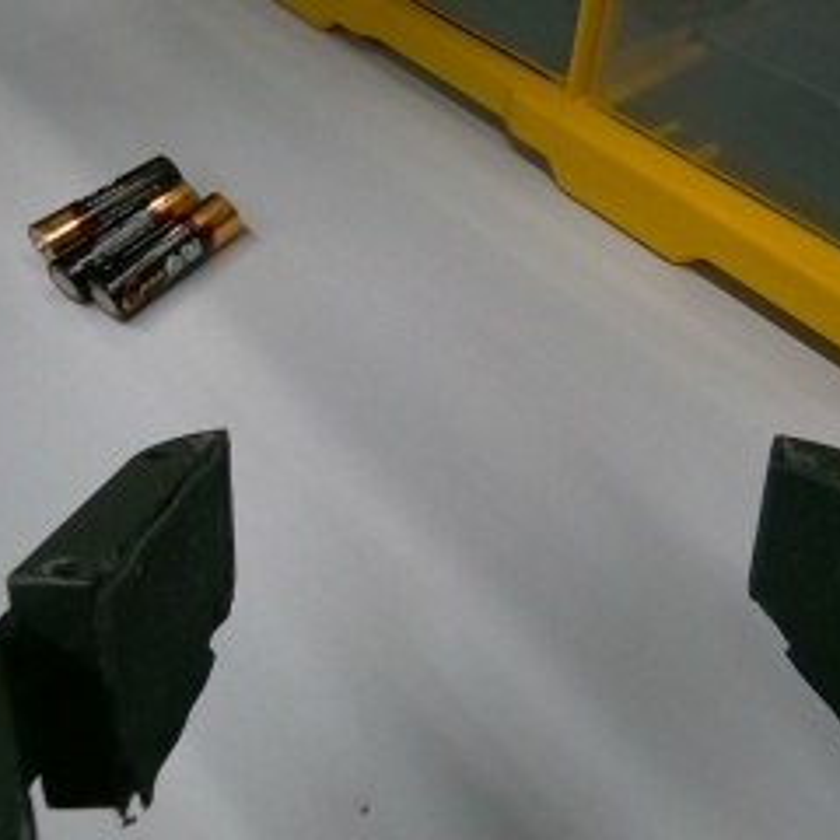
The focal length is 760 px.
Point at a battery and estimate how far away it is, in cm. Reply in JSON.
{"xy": [194, 236], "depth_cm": 22.9}
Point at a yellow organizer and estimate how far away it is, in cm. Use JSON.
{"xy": [778, 131], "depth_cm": 20.1}
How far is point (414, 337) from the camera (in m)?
0.217
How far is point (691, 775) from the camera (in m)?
0.146
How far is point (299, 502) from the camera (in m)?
0.184
